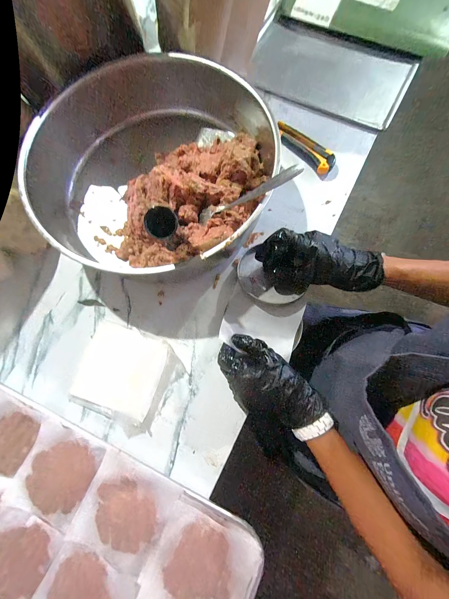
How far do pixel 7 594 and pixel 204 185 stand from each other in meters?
0.562

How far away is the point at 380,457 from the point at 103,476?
1.057 ft

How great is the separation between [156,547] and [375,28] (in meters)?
0.956

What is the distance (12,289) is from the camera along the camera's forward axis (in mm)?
402

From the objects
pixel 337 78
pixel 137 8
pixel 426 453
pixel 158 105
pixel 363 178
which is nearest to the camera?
pixel 426 453

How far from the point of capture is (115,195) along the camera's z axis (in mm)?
430

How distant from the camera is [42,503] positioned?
12.02 inches

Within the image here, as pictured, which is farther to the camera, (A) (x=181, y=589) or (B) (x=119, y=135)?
(B) (x=119, y=135)

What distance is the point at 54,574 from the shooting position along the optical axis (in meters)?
0.287

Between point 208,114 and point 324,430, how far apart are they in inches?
21.43

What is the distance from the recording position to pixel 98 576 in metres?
0.285

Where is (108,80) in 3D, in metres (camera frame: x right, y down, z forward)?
(-0.194, -0.365, 0.400)

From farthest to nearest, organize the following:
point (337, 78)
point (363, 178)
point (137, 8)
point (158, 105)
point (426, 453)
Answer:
point (363, 178) > point (137, 8) > point (337, 78) > point (158, 105) > point (426, 453)

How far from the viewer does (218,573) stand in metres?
0.281

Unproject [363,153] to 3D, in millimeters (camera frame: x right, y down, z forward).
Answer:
(255, -268, 440)

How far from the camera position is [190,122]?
18.30 inches

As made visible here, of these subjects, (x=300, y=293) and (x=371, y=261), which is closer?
(x=371, y=261)

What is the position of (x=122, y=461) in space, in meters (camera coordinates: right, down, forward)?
(-0.132, 0.208, 0.309)

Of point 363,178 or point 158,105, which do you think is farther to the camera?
point 363,178

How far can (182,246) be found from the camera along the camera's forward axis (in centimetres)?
34.1

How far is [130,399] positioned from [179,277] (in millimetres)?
198

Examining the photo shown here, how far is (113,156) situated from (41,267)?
0.821ft

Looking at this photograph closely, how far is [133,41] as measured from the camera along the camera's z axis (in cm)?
41.5
